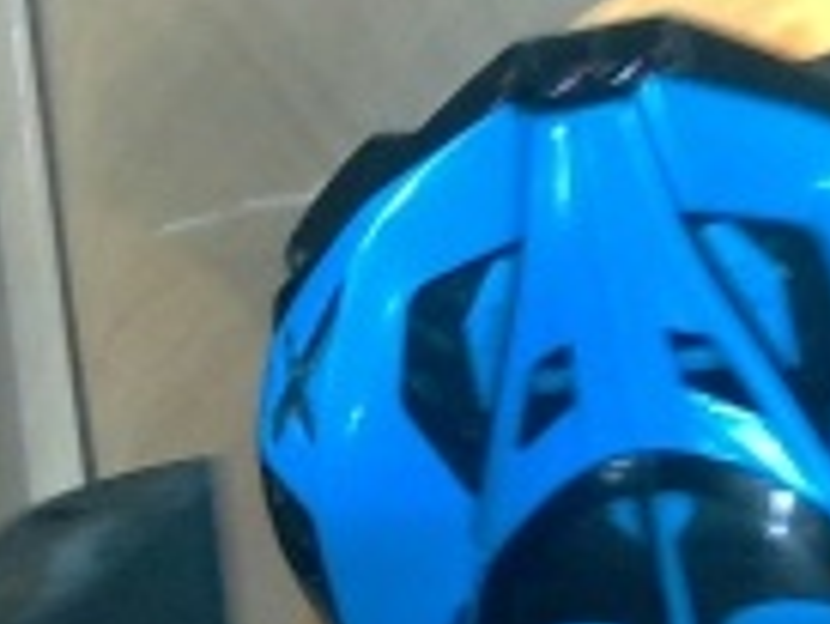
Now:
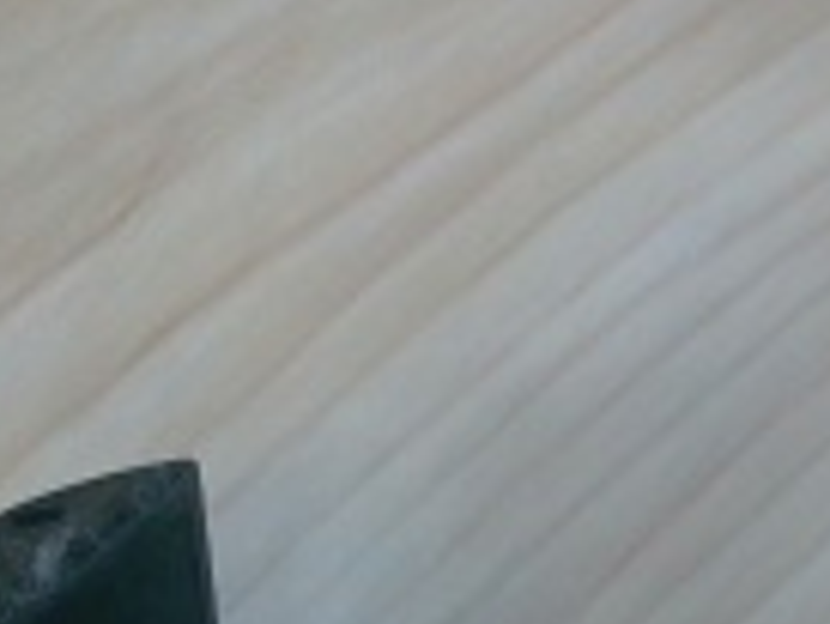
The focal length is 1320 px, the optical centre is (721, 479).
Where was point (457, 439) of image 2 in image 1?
out of view
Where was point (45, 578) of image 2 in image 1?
on the gripper
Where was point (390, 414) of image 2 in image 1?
out of view
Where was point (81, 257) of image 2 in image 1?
out of view
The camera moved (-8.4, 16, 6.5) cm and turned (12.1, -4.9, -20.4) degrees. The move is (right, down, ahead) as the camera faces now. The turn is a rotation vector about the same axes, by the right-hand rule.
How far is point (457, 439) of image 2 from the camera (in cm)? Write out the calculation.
Same point in image 1: out of view, so can't triangulate
Depth by eye: about 11.8 cm
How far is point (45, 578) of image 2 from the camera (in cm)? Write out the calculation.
Same point in image 1: it moves with the camera, so can't triangulate
Depth by eye: about 7.1 cm
